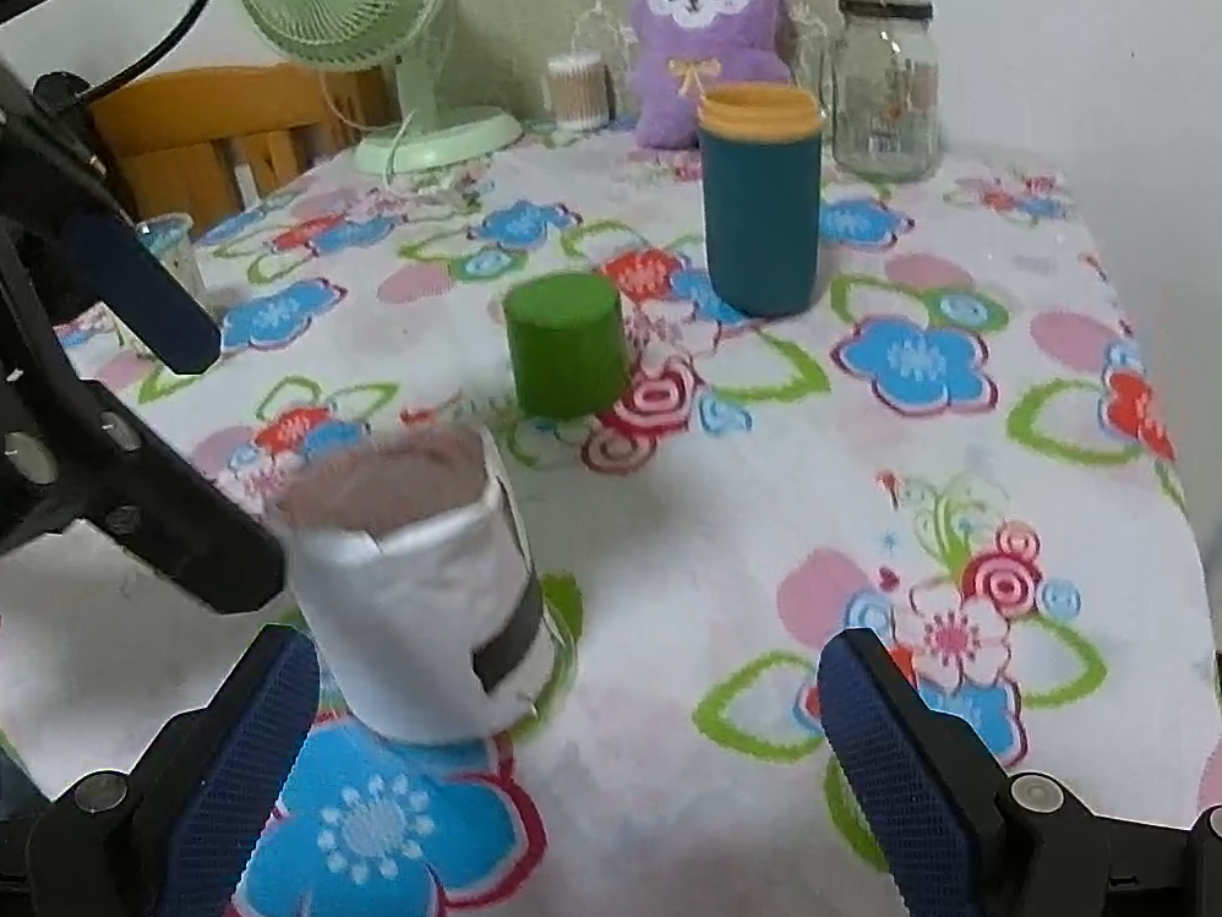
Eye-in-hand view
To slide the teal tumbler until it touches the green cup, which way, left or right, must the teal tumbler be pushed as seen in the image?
left

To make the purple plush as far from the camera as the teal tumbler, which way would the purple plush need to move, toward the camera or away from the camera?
toward the camera

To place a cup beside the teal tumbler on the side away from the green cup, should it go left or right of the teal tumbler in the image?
right

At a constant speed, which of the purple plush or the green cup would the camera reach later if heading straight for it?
the purple plush

